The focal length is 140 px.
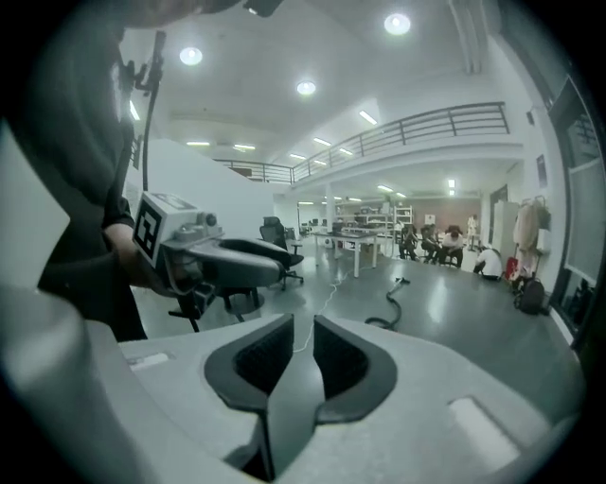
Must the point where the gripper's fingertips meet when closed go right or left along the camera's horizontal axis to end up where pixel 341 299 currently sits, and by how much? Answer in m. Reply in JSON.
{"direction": "right", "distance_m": 0.438}

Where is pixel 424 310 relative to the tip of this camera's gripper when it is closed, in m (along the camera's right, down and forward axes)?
(1.250, 0.657, 1.026)

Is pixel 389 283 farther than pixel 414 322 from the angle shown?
Yes

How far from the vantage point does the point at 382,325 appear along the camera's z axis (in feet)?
3.46

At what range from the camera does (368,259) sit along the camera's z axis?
2.97 meters

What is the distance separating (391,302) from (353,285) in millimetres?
586

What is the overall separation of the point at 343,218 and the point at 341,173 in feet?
4.37

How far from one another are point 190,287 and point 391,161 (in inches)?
141.43

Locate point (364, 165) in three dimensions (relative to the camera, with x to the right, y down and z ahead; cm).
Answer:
(144.9, -187.7, 309.4)

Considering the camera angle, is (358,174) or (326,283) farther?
(358,174)

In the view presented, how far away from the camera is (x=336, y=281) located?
6.807 ft

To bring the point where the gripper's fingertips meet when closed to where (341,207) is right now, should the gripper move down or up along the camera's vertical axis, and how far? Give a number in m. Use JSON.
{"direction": "up", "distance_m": 1.113}

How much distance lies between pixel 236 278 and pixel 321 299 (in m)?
1.64

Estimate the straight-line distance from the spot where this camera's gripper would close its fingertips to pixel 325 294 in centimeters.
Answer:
175.3

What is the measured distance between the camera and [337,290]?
179.5 centimetres

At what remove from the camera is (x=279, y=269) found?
0.482ft

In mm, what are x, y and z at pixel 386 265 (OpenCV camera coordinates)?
(1601, 448, 2542)

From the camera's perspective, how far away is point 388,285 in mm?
1773

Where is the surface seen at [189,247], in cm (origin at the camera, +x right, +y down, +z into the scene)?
(-12.8, 0.5, 13.3)

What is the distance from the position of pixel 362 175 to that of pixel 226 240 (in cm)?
392.6

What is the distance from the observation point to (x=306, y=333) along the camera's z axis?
109.1cm

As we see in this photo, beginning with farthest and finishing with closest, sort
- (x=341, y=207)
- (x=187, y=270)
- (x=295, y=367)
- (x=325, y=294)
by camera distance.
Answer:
(x=341, y=207), (x=325, y=294), (x=295, y=367), (x=187, y=270)

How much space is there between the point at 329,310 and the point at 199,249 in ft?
4.88

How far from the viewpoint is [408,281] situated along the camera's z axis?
1.75 meters

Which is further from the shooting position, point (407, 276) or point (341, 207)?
point (341, 207)

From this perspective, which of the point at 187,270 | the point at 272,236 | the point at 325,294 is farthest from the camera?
the point at 272,236

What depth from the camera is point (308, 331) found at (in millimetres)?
1117
